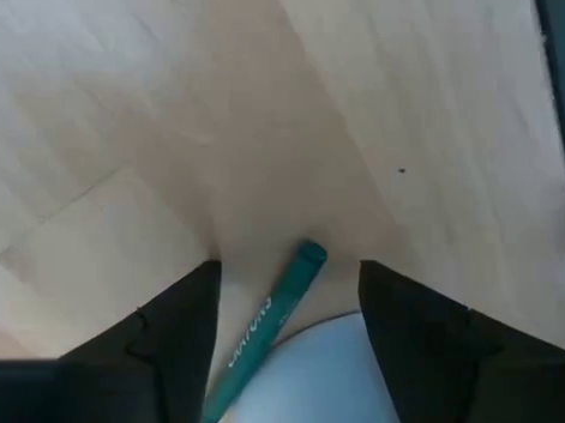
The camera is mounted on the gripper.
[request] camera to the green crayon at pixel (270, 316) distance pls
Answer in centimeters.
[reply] The depth is 10.9 cm.
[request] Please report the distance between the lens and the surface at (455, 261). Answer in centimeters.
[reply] About 11.0 cm.
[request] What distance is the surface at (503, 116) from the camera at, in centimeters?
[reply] Roughly 8.8 cm.
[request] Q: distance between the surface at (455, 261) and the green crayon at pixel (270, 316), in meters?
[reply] Best guess: 0.053 m.
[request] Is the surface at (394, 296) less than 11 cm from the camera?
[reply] Yes
